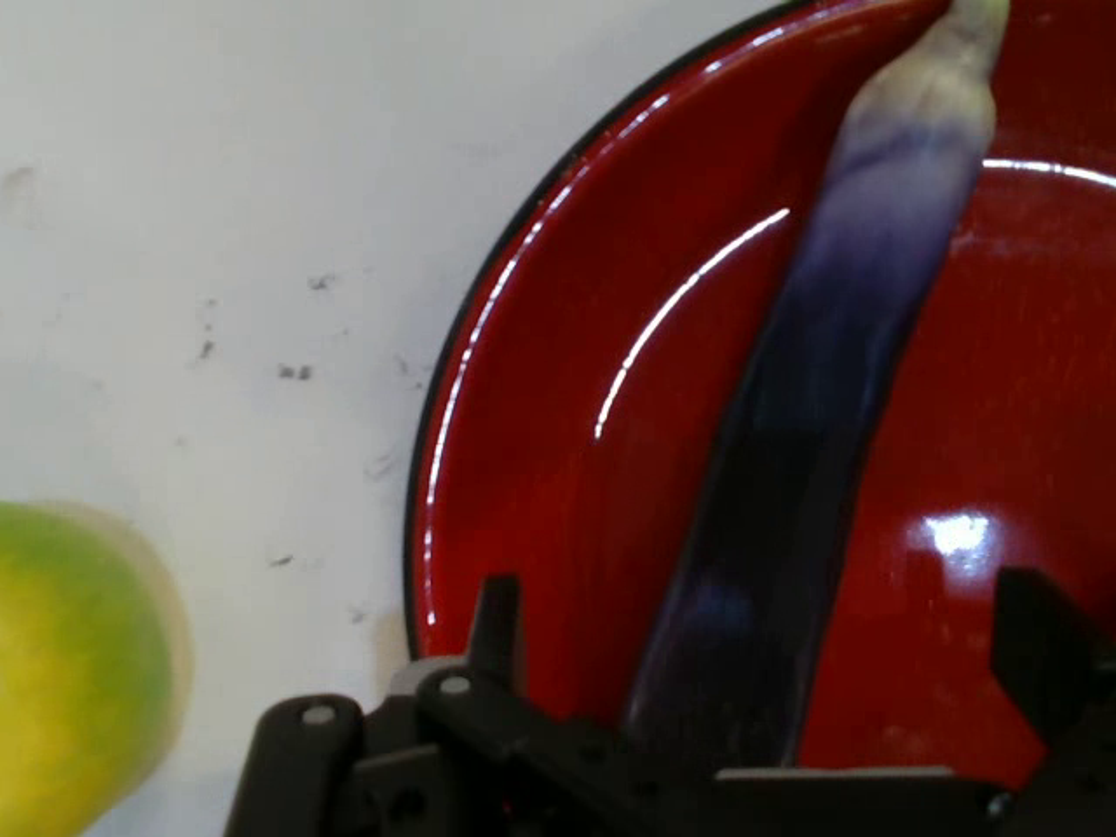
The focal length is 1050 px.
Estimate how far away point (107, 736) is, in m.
0.224
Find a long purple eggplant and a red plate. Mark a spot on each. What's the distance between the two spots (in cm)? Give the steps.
Long purple eggplant: pixel (719, 698), depth ≈ 21.2 cm
Red plate: pixel (614, 313), depth ≈ 25.4 cm
Difference in the image plane ≈ 8.4 cm
Depth difference = 25.4 - 21.2 = 4.2 cm
Straight-line distance = √(difference in the image plane² + depth difference²) = √(8.4² + 4.2²) = 9.4 cm
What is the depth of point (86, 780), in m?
0.221
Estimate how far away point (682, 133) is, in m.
0.235
